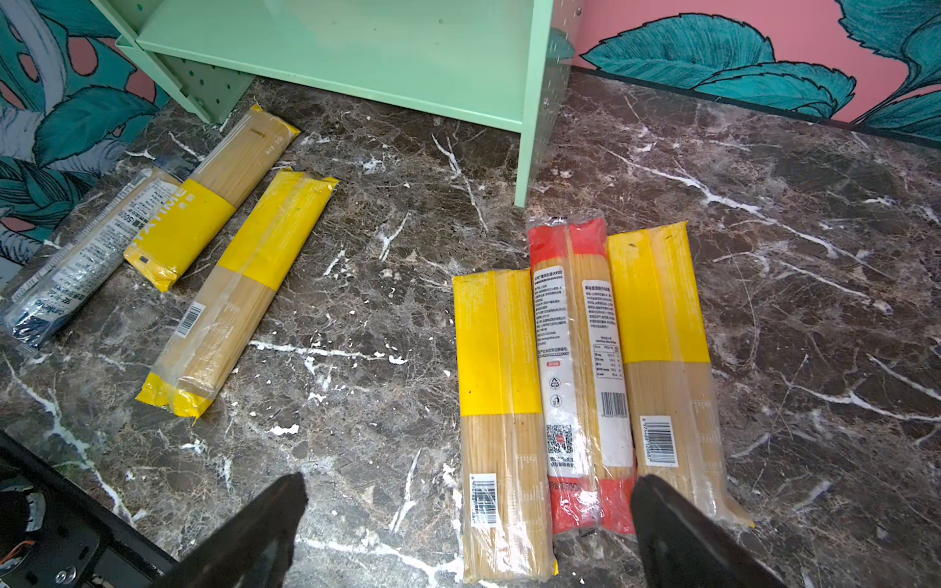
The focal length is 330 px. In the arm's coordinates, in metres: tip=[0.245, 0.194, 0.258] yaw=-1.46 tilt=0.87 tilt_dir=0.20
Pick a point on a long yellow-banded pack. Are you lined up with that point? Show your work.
Long yellow-banded pack: pixel (223, 315)
Spot straight below the gripper: (489, 466)
Offset right in the picture ≈ -0.292 m
Offset up in the picture ≈ 0.144 m
Picture right, in the arm's axes = (cos(yaw), sin(yaw)) = (cos(-1.46), sin(-1.46)) = (0.111, -0.994)
Picture up, in the arm's axes = (-sin(yaw), cos(yaw)) = (0.994, 0.111)
Move = offset right * picture right + offset up * picture up = -0.292 * (0.111, -0.994) + 0.144 * (0.994, 0.111) = (0.111, 0.306) m
Goal = tip + move = (0.245, 0.194) + (0.111, 0.306) = (0.356, 0.500) m
Length of the move = sqrt(0.111^2 + 0.306^2) = 0.326 m
Lined up (within 0.02 m)? 0.326 >= 0.02, so no
